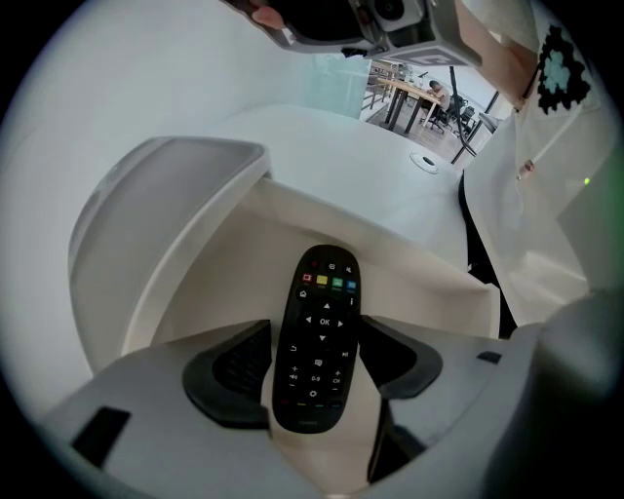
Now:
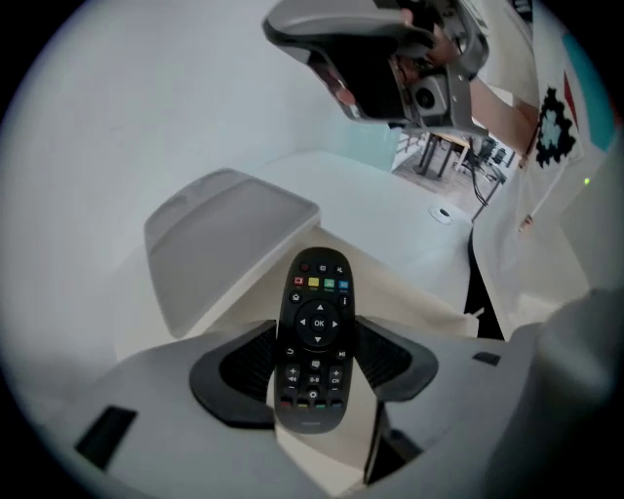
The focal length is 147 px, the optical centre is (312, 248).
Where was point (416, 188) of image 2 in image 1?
[393, 135]
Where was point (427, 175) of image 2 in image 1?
[395, 131]
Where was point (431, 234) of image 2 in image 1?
[418, 183]
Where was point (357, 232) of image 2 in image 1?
[330, 186]
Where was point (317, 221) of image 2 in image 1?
[265, 170]
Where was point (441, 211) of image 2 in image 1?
[424, 158]
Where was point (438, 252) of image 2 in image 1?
[429, 204]
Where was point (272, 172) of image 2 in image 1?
[216, 133]
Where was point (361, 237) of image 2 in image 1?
[336, 191]
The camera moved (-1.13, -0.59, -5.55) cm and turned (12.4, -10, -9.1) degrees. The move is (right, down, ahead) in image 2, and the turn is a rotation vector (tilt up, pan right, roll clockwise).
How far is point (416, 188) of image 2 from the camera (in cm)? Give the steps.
Match in image 1: (393, 135)
Lens distortion: too large to triangulate
Depth by eye ≈ 31.8 cm
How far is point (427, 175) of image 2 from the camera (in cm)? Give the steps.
Match in image 1: (395, 131)
Lens distortion: too large to triangulate
Depth by eye ≈ 179.4 cm
